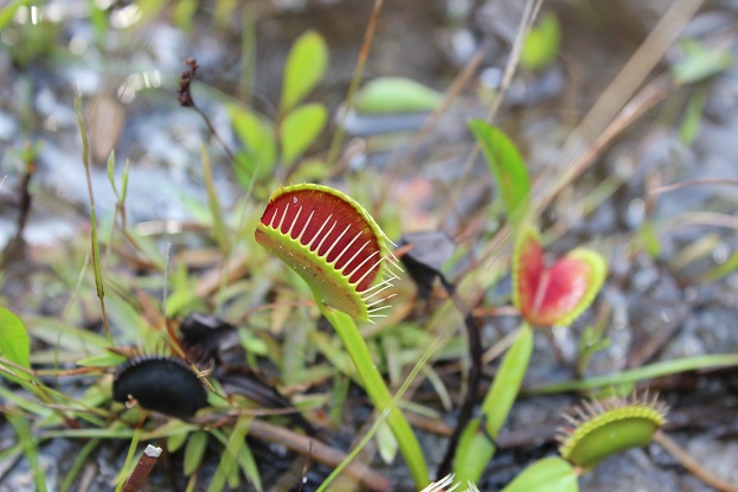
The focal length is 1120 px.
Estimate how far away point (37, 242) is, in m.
0.274
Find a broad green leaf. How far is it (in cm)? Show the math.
Pixel: (505, 167)
Edge pixels: (481, 120), (525, 212)
Apparent size = sqrt((525 - 481)**2 + (212 - 120)**2) = 102 px
Real size ~ 2.2 cm
Depth = focal length * real size / apparent size = 1120 * 2.2 / 102 = 24.2 cm
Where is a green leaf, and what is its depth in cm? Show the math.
Pixel: (493, 410)
Edge pixels: (461, 480), (531, 328)
Apparent size = sqrt((531 - 461)**2 + (480 - 328)**2) = 167 px
Real size ~ 3.4 cm
Depth = focal length * real size / apparent size = 1120 * 3.4 / 167 = 22.8 cm
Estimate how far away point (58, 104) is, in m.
0.318
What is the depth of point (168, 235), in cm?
28.1
